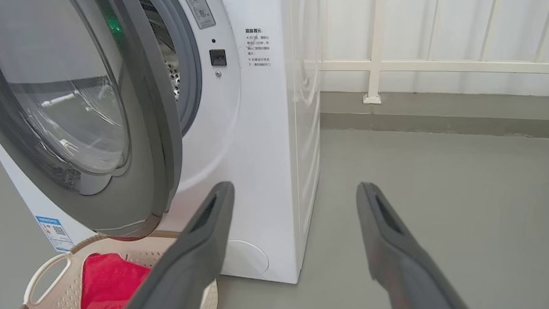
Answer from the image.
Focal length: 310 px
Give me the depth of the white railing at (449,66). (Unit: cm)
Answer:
121 cm
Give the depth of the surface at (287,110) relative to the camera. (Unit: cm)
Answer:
43 cm
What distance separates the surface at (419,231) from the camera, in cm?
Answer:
74 cm
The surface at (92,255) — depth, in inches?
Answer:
23 in
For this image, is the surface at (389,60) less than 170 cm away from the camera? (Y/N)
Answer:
Y
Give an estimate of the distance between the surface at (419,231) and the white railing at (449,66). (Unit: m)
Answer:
0.79 m
